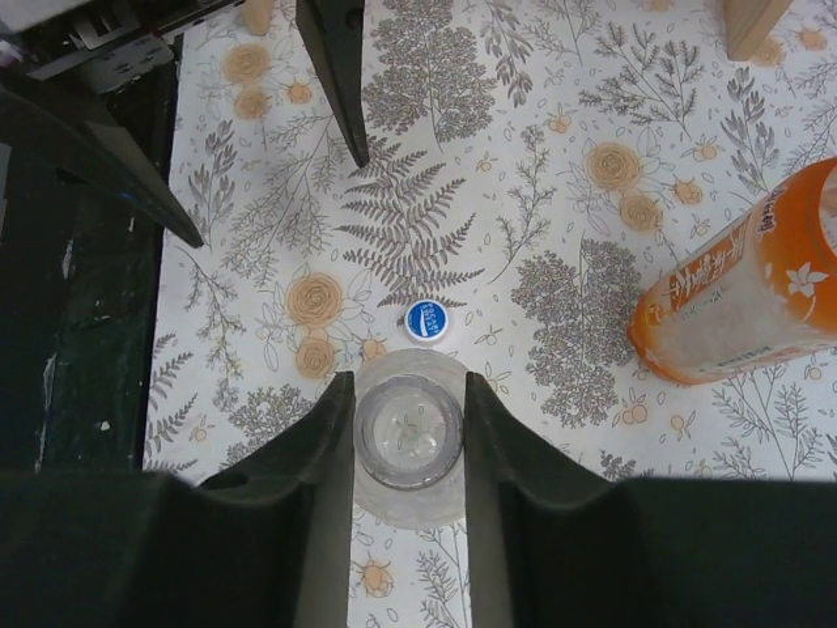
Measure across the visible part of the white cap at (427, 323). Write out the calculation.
True size: about 2.9 cm
Edges: (404, 323), (449, 323)
Apparent size = 449 - 404 = 45 px
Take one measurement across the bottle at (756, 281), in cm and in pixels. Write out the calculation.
True size: about 6.5 cm
Edges: (719, 233), (811, 352)
Apparent size = sqrt((811 - 719)^2 + (352 - 233)^2) = 150 px
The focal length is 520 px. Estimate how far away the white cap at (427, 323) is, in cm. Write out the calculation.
Depth = focal length * true size / apparent size = 520 * 2.9 / 45 = 33.5 cm
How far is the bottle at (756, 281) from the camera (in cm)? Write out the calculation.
Depth = focal length * true size / apparent size = 520 * 6.5 / 150 = 22.5 cm
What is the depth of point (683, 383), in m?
0.310
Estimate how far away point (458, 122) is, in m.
0.391
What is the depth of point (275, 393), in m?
0.342
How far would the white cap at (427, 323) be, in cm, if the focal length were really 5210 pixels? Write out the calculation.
Depth = focal length * true size / apparent size = 5210 * 2.9 / 45 = 335.8 cm
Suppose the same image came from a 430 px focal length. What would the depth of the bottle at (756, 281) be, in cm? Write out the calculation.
Depth = focal length * true size / apparent size = 430 * 6.5 / 150 = 18.6 cm
